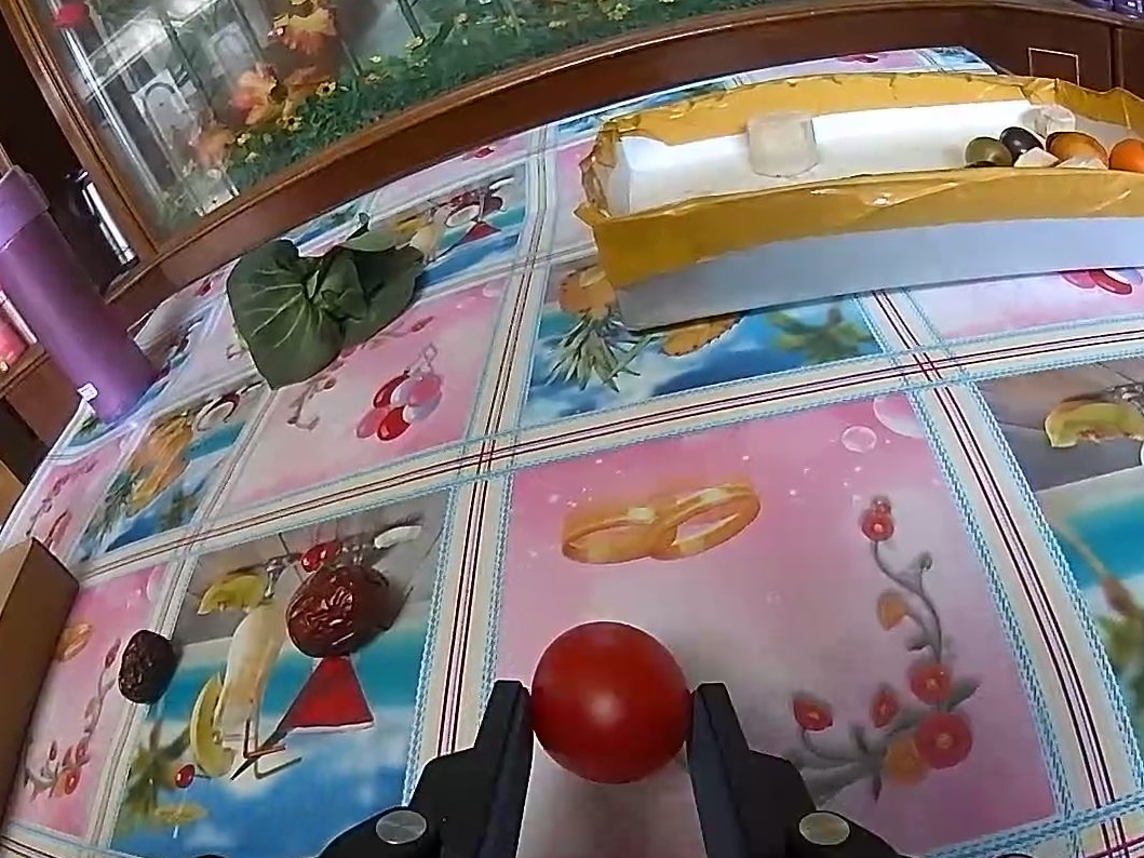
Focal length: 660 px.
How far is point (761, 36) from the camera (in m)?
0.879
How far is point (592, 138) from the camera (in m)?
0.391
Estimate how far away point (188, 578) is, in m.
0.233
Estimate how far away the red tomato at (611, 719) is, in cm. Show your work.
True size ≈ 3.0 cm
Edges: (611, 621), (611, 783)
Size in pixels = 783 - 621 = 162 px
Depth = focal length * true size / size in pixels = 660 * 3.0 / 162 = 12.2 cm
